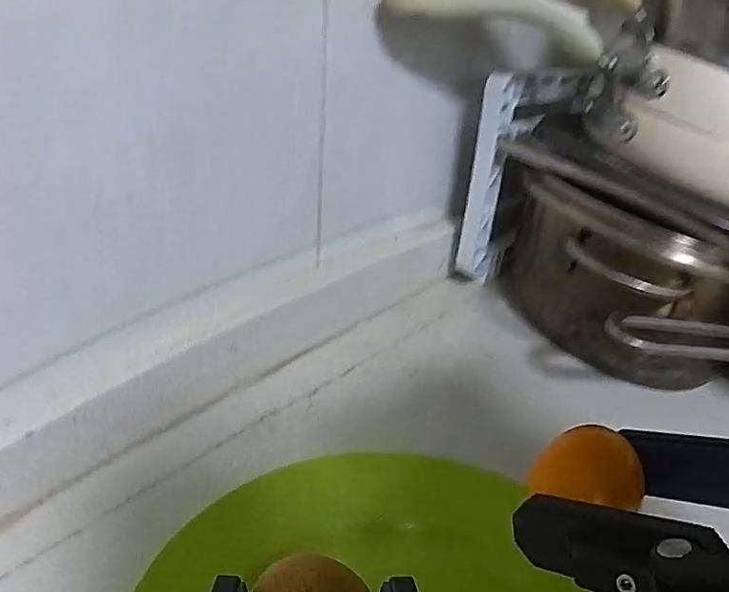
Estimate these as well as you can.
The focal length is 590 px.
Question: distance camera the spot at pixel (298,187)
Measure in inches. Just the number.
Answer: 13.1

Question: Report the point-to-point distance between the spot at pixel (157,462) and the spot at pixel (543,166). Measure in inches. Just the number.
Answer: 11.7

Question: So how far away from us is the spot at pixel (581,404) in this picture? Measure in inches. Just the number.
Answer: 14.0

Question: Please determine how far apart the spot at pixel (247,432) and the spot at pixel (581,404) are. Measure in inches. Just the number.
Answer: 8.3

